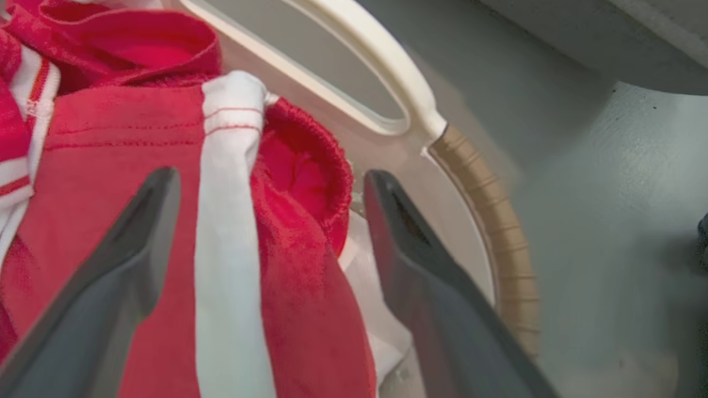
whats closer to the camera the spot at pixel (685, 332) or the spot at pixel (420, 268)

the spot at pixel (420, 268)

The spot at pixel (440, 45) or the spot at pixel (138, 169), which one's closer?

the spot at pixel (138, 169)

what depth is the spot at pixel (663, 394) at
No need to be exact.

roughly 33 cm

